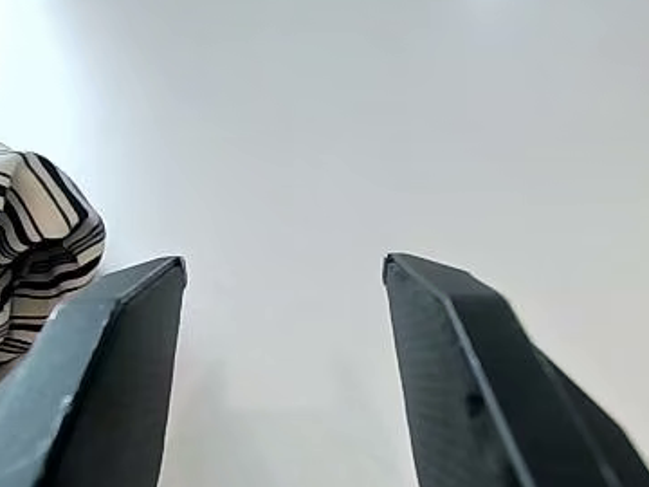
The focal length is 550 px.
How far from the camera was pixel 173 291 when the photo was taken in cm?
9.7

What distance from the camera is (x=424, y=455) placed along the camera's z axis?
0.083 m

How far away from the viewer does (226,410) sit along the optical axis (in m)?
0.169

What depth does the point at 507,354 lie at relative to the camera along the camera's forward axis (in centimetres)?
6.8

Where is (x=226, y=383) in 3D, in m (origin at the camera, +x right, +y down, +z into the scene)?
(-0.032, 0.045, 0.175)

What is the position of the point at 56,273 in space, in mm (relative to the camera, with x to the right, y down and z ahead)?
(-85, 9, 170)

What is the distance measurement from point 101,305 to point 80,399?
0.017 meters

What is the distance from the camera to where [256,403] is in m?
0.170

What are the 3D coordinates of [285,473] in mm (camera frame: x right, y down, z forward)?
(-11, 65, 157)

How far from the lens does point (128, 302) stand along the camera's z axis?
7.6cm

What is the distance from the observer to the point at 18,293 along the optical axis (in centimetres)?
16.8

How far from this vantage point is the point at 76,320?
7.2 centimetres

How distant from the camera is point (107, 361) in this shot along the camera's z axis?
2.63 inches
